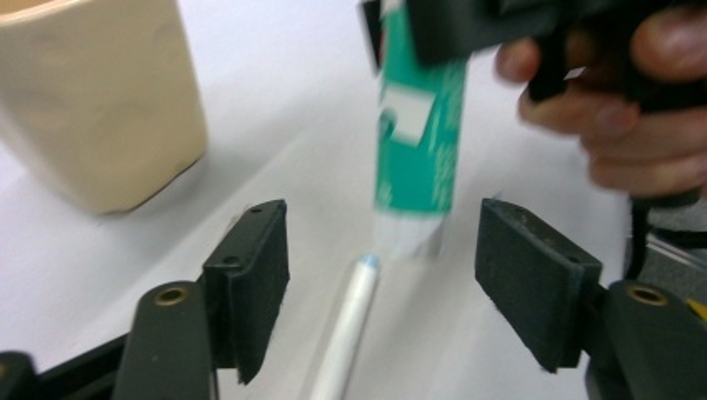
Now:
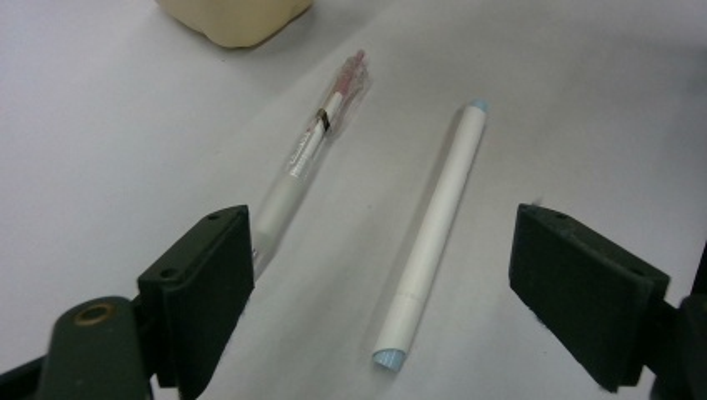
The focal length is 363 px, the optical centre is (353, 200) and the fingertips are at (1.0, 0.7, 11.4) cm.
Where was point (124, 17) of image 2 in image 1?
out of view
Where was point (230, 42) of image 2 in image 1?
[104, 205]
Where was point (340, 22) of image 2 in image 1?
[235, 169]
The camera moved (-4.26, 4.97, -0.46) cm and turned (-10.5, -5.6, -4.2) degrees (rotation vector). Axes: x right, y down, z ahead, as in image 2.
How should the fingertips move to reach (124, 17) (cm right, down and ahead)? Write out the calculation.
In image 1: out of view, so can't triangulate
Depth ≈ 22.5 cm
Right of the camera ≈ -14.4 cm
Down from the camera ≈ -11.5 cm
Offset = (right, down, depth) - fingertips = (-14.4, -11.5, 22.5) - (1.0, 0.7, 11.4) = (-15.4, -12.2, 11.1) cm
Is that point where the fingertips would close? no
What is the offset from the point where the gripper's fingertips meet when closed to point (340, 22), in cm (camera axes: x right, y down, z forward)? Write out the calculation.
In image 1: (235, 169)
Lens distortion: small
Without the rotation = (235, 169) rotated by (10.5, 5.6, 4.2) degrees = (275, 94)
Shift in y = 94 - 22 = 72 px
Pixels from centre = 94 - 200 = -106 px
Depth = (focal length · move down - pixels from centre · move ahead) / shift = (363 · 4.97 - (-106) · (-0.46)) / 72 = (1804.11 - 48.76) / 72 = 1755.35 / 72 = 24.4 cm
Right of the camera = (x - centre x) · depth / focal length = (340 - 353) · 24.4 / 363 = -0.9 cm
Down from the camera = (y - centre y) · depth / focal length = (22 - 200) · 24.4 / 363 = -12.0 cm
Offset = (right, down, depth) - fingertips = (-0.9, -12.0, 24.4) - (1.0, 0.7, 11.4) = (-1.9, -12.7, 13.0) cm
Is that point where the fingertips would close? no
